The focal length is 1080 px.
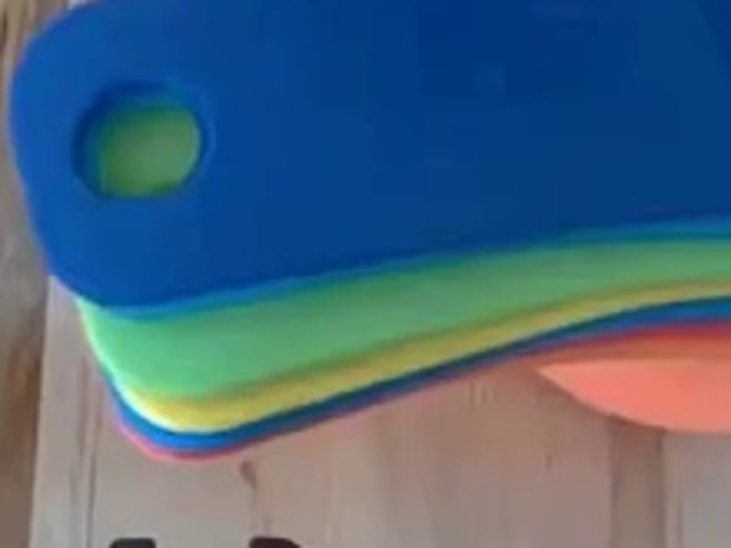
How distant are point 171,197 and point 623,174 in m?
0.040

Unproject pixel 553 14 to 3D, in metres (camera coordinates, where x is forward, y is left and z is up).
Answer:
(0.105, -0.016, 0.023)

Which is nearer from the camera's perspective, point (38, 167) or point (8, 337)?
point (38, 167)

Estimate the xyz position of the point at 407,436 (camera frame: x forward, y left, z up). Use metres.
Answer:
(0.164, -0.006, -0.024)

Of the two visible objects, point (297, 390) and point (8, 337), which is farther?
point (8, 337)

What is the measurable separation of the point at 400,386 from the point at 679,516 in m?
0.090

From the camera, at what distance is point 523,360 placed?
0.111 meters

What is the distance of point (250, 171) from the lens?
0.316 feet

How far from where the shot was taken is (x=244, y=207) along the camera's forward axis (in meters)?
0.096

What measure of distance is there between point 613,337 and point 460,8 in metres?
0.035

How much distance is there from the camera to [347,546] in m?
0.155

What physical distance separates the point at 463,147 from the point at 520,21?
13 mm

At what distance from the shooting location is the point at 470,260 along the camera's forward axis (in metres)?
0.101

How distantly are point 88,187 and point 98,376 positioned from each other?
59 millimetres

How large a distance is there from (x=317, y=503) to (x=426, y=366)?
0.057 metres

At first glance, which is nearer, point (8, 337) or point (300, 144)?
point (300, 144)

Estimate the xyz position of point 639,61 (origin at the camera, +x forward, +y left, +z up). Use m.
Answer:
(0.106, -0.023, 0.018)

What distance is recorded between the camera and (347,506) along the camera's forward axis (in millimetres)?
157

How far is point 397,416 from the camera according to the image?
0.540 feet

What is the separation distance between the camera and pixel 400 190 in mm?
98

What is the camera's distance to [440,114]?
0.330 ft
